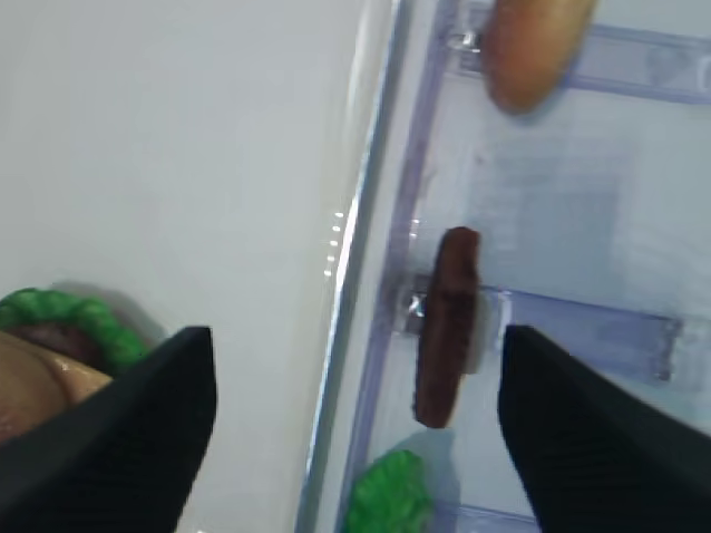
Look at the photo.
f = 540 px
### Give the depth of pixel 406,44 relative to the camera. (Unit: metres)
About 0.295 metres

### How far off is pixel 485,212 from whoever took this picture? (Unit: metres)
About 0.300 metres

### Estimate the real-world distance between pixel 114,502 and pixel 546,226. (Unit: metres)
About 0.266 metres

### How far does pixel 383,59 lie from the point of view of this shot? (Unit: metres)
About 0.294 metres

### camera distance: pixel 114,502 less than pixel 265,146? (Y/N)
Y

